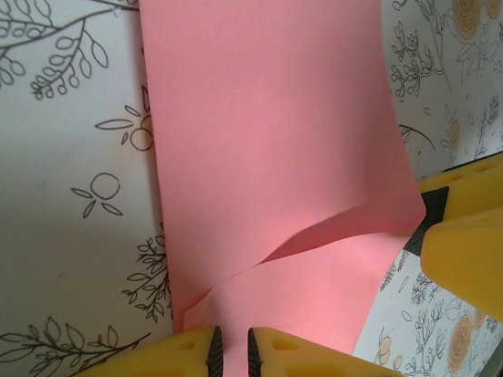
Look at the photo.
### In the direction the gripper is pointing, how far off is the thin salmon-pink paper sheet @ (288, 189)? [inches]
1.0in.

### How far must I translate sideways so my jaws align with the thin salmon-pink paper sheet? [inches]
Right by 0.6in.

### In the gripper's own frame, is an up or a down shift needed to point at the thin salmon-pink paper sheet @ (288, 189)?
Up.

